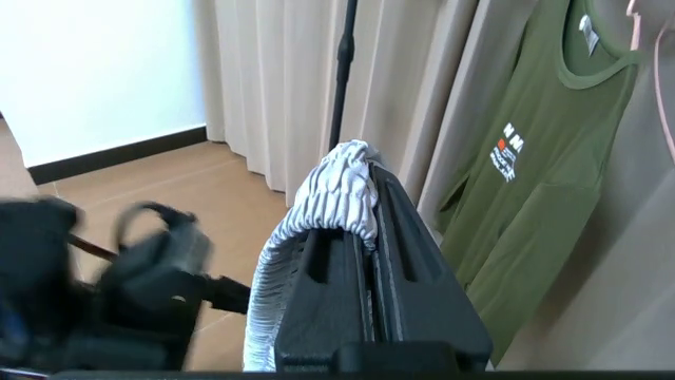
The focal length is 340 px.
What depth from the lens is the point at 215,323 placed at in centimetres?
104.1

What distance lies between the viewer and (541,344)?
83.3 centimetres

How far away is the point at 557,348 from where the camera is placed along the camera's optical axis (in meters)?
0.798

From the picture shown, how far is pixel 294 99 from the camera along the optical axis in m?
1.065

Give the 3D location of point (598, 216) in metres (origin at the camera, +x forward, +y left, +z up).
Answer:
(0.612, -0.474, -0.047)

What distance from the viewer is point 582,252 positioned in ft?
2.181

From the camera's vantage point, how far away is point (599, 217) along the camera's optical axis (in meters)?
0.612

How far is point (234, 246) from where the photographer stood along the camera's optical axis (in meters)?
1.265

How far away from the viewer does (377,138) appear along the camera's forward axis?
91.0 centimetres

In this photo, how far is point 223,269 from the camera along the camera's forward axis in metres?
1.192
